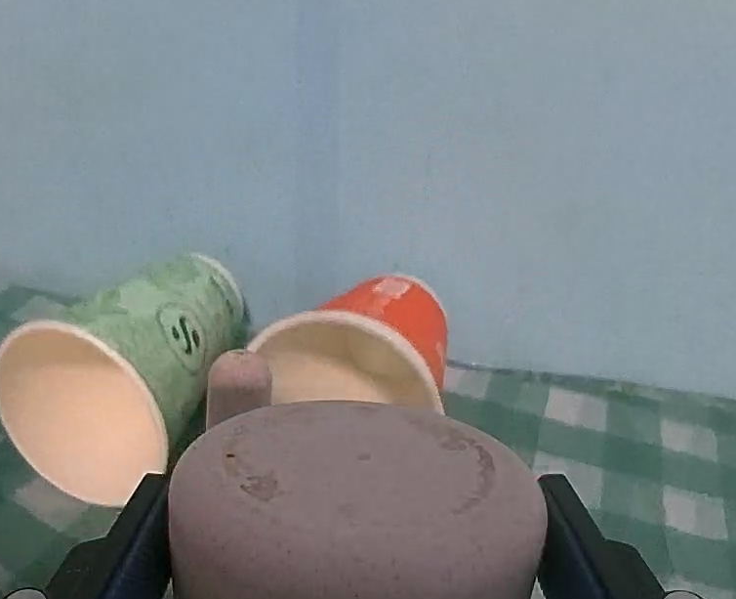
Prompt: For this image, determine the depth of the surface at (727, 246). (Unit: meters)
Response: 0.282

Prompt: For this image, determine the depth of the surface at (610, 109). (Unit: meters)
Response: 0.270

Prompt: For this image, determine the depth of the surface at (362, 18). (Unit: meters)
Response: 0.282

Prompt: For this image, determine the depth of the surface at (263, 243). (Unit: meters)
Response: 0.353

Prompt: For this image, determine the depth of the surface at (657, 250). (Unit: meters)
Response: 0.295

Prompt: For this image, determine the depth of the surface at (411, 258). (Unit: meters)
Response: 0.334

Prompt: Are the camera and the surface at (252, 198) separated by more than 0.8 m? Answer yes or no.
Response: no

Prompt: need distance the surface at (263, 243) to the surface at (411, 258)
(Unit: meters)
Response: 0.088

